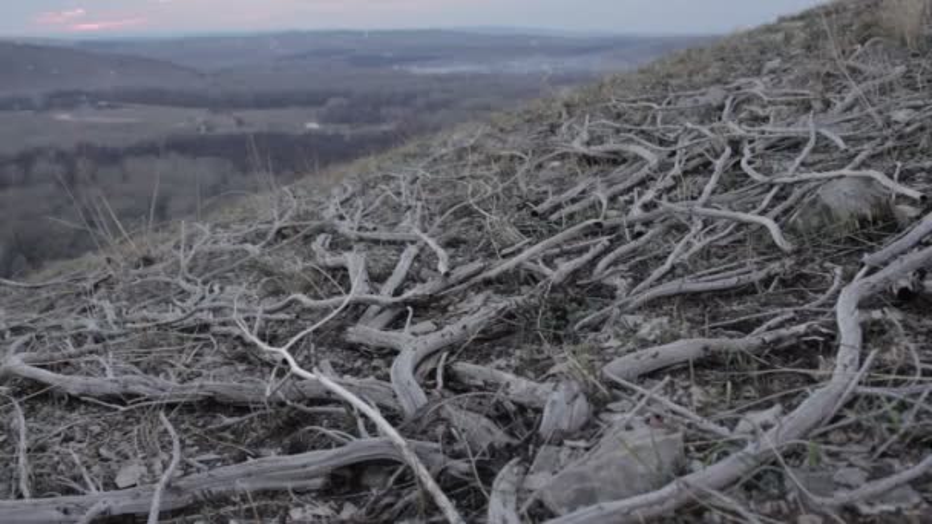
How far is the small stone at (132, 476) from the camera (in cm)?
163.3
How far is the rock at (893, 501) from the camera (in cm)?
105.5
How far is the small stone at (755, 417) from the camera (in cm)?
125.1
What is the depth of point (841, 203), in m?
1.985
